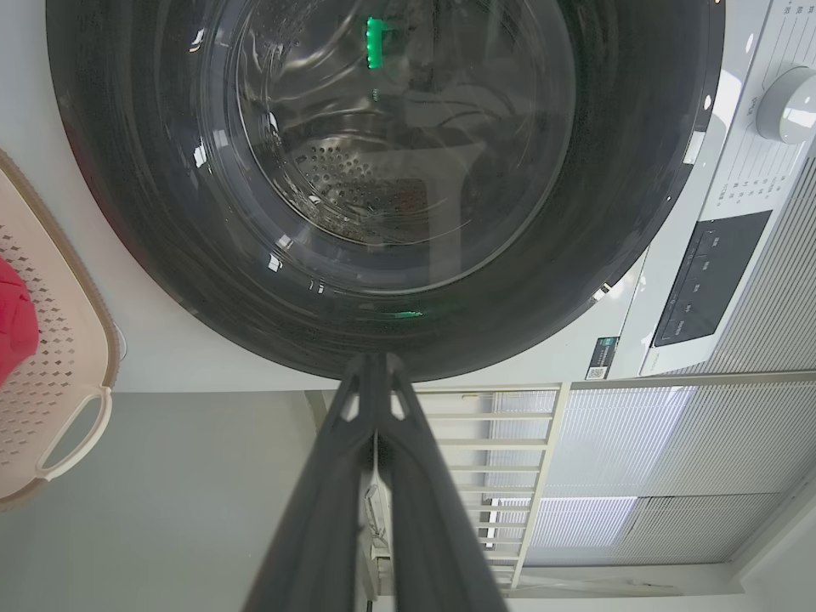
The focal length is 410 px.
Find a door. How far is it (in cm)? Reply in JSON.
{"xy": [629, 169], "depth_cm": 31.9}
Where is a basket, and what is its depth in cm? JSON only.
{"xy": [76, 280], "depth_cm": 43.7}
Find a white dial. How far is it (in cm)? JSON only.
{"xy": [794, 102], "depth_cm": 31.7}
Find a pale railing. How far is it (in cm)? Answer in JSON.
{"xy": [508, 469], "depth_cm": 207.0}
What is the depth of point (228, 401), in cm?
107.6
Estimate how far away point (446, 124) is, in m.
0.365
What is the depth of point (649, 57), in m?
0.276
